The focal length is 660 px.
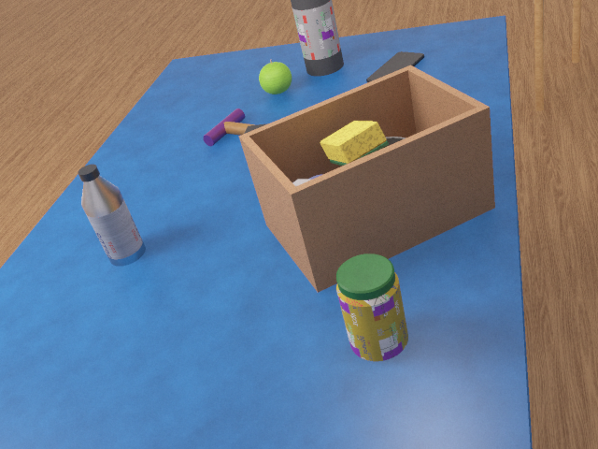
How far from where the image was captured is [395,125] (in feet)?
3.550

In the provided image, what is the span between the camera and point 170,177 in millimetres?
1287

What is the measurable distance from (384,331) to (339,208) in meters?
0.184

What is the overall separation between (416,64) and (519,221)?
26.78 inches

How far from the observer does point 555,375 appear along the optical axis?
1.460 m

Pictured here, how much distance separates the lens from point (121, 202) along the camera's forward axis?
104.3cm

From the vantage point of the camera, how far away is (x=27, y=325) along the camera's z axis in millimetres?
1016

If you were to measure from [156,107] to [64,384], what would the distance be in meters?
0.842

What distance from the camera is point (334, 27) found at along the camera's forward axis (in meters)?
1.464

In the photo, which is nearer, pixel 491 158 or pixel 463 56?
pixel 491 158

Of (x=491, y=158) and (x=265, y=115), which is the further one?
(x=265, y=115)

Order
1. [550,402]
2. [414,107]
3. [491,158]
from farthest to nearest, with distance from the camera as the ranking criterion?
1. [550,402]
2. [414,107]
3. [491,158]

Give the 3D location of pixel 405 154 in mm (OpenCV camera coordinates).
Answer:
(140, -92, 876)

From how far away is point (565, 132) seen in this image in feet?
7.213

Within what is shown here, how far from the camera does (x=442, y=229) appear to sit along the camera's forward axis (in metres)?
0.971

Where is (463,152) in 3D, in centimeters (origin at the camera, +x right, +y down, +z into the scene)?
(22.8, -9.9, 91.6)

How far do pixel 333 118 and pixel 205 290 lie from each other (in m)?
0.329
